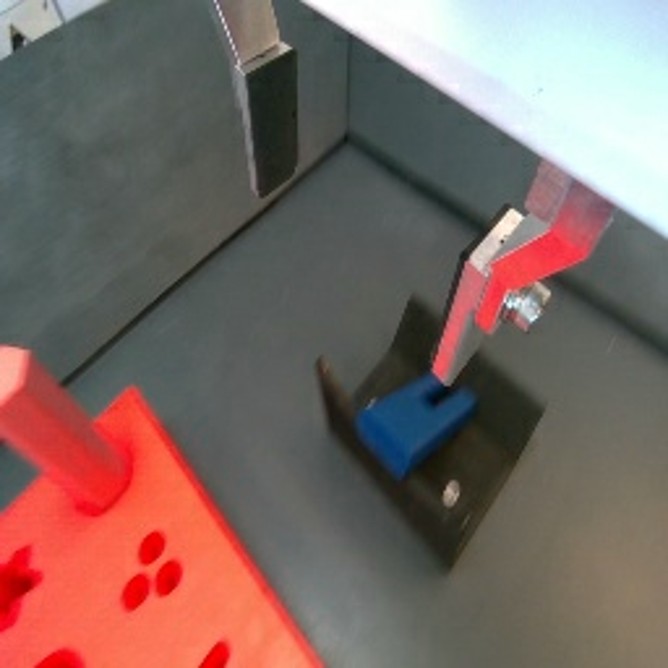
**Question:** Estimate the true distance between point column 499, row 340 and point column 311, row 230. (in m)
**Answer:** 0.211 m.

**Question:** depth from camera for point column 50, row 275
(in m)
**Answer:** 0.381 m.

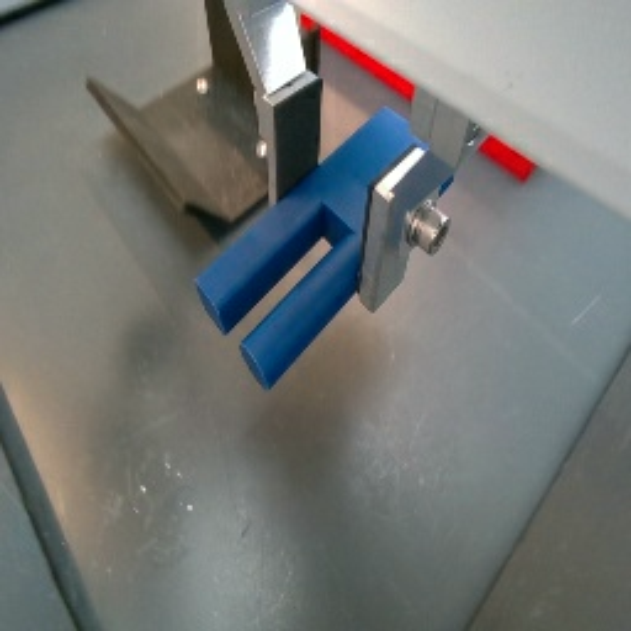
**Question:** Estimate the true distance between point column 80, row 412 and point column 501, row 52. (in m)
**Answer:** 0.215 m.

**Question:** depth from camera for point column 506, row 195
(in m)
**Answer:** 0.273 m.

